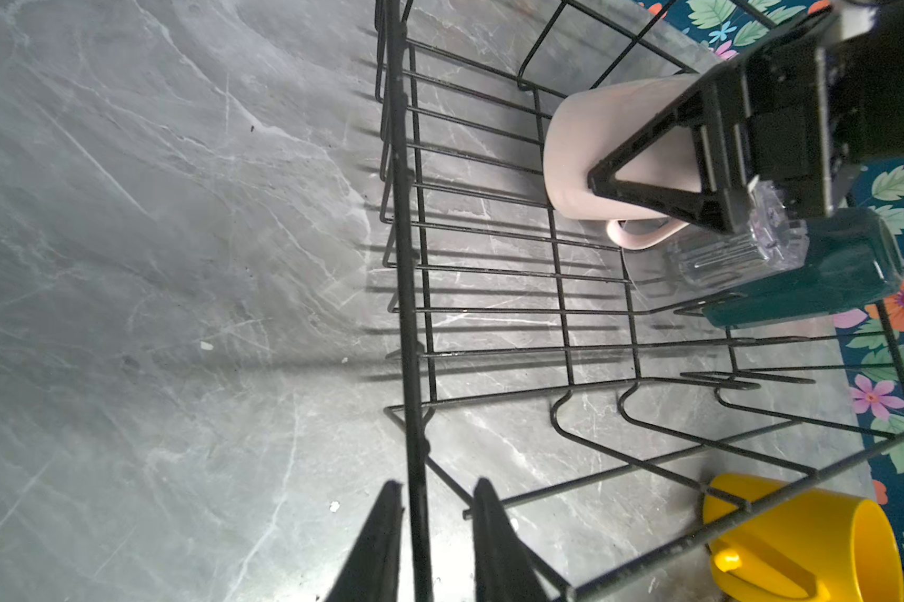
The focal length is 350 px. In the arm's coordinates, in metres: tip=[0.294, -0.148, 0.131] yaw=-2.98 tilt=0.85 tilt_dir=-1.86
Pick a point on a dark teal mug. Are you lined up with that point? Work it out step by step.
Dark teal mug: at (807, 285)
Where the gripper would land, going straight down: (436, 503)
Error right in the picture ≈ 0.320 m
Error up in the picture ≈ 0.103 m
Picture right, in the arm's axes = (cos(yaw), sin(yaw)) = (cos(-2.98), sin(-2.98)) = (-0.987, -0.161)
Picture up, in the arm's axes = (-sin(yaw), cos(yaw)) = (0.161, -0.987)
Move = error right × picture right + error up × picture up = 0.320 × (-0.987, -0.161) + 0.103 × (0.161, -0.987) = (-0.299, -0.153) m
Goal = tip + move = (0.294, -0.148) + (-0.299, -0.153) = (-0.005, -0.301) m
Distance to move = √((-0.299)² + (-0.153)²) = 0.336 m
Lined up (within 0.02 m)? 0.336 ≥ 0.02, so no
